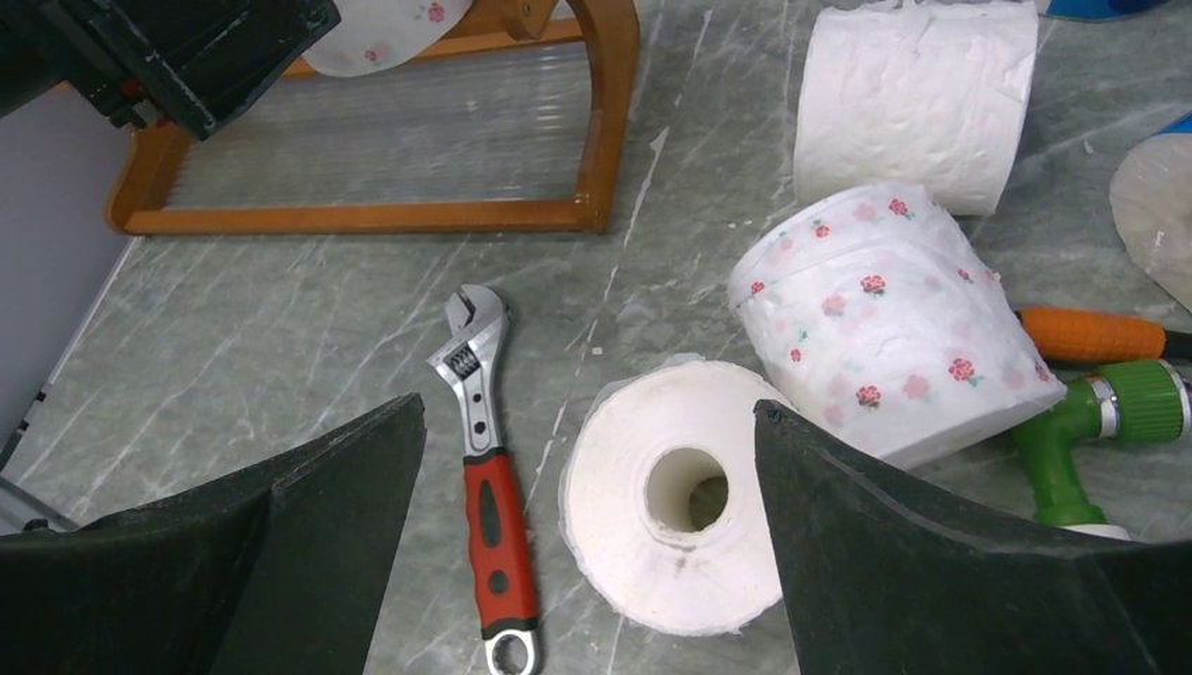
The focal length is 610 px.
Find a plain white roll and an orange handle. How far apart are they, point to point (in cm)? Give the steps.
Plain white roll: at (917, 71), depth ≈ 29.3 cm
Orange handle: at (1078, 336), depth ≈ 29.8 cm
Difference in the image plane ≈ 15.3 cm
Depth difference = 29.8 − 29.3 = 0.5 cm
Distance = √(difference in the image plane² + depth difference²) = √(15.3² + 0.5²) = 15.3 cm
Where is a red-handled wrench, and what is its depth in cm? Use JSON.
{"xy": [478, 312], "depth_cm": 42.5}
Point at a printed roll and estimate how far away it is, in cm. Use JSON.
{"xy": [891, 343], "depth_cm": 25.0}
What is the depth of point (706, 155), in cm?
43.0
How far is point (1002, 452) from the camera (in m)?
0.314
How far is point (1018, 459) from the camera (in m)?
0.310
